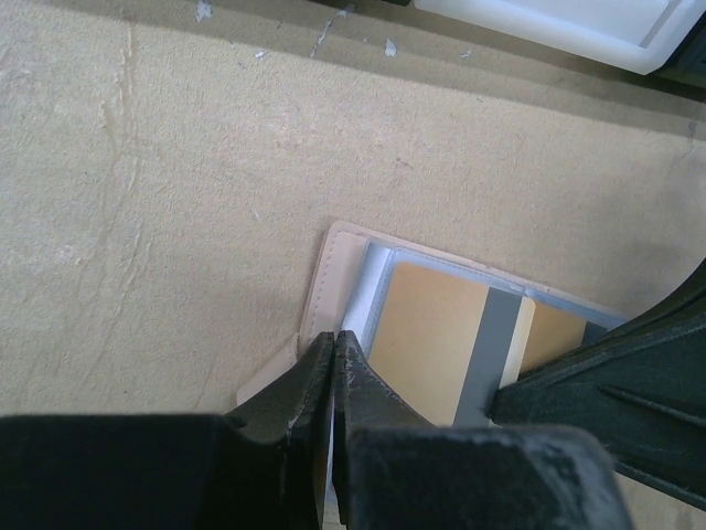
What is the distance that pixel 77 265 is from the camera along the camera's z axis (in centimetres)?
12.9

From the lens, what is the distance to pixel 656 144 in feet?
0.739

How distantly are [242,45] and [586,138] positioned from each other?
0.163 metres

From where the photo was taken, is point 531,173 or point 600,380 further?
point 531,173

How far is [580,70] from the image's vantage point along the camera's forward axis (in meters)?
0.208

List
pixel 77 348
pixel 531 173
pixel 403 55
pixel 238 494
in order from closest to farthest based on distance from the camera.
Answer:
pixel 238 494
pixel 77 348
pixel 403 55
pixel 531 173

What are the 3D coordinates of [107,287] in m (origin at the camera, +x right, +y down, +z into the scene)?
(-0.078, 0.006, 0.132)

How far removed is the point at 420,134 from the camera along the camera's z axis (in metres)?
0.174

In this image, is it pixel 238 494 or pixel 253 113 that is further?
pixel 253 113

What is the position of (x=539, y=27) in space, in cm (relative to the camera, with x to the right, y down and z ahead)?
(6.8, -9.0, 15.8)

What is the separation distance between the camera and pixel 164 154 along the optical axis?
13.9 centimetres

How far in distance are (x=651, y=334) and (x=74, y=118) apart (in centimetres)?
19.3

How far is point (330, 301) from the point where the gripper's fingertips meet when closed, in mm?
16

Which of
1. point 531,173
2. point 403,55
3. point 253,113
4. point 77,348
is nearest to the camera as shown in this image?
point 77,348

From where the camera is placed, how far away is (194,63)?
0.471ft

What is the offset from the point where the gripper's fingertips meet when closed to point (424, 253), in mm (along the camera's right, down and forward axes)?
(34, -31, 23)

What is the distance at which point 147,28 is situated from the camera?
0.454 feet

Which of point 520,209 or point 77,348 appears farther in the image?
point 520,209

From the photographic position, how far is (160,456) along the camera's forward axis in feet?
0.102

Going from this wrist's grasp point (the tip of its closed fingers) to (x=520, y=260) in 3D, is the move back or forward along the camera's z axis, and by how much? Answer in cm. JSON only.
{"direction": "forward", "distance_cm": 4.1}

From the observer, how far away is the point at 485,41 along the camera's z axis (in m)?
0.188

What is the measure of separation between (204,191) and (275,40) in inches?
2.42

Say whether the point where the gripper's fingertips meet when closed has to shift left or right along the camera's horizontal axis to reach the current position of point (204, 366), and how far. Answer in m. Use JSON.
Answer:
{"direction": "left", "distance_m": 0.043}

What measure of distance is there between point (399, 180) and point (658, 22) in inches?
4.81

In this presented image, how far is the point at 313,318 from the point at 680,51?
0.191 m

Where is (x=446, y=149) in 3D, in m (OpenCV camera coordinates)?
(0.036, -0.049, 0.178)

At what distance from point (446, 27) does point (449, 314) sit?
0.398ft
